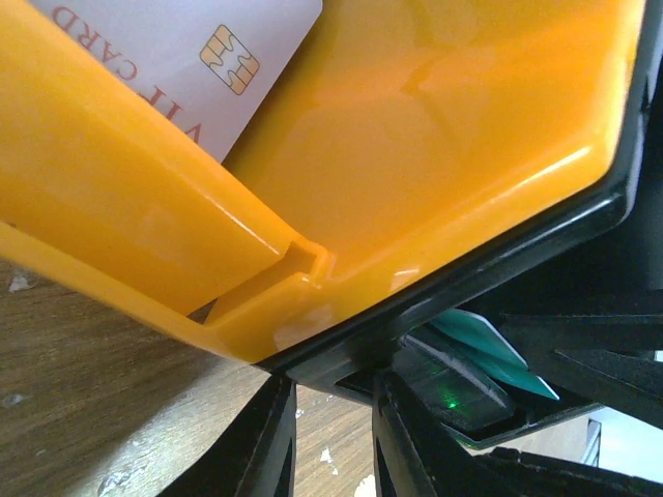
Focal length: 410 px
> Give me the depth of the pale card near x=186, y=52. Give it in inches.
2.9 inches
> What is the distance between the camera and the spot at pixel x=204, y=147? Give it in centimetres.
8.2 centimetres
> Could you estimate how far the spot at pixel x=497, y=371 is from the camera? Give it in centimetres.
11.3 centimetres
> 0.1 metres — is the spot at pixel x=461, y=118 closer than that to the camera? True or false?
true
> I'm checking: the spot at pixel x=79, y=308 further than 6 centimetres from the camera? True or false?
true
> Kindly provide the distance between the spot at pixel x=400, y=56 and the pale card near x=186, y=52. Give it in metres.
0.039 metres
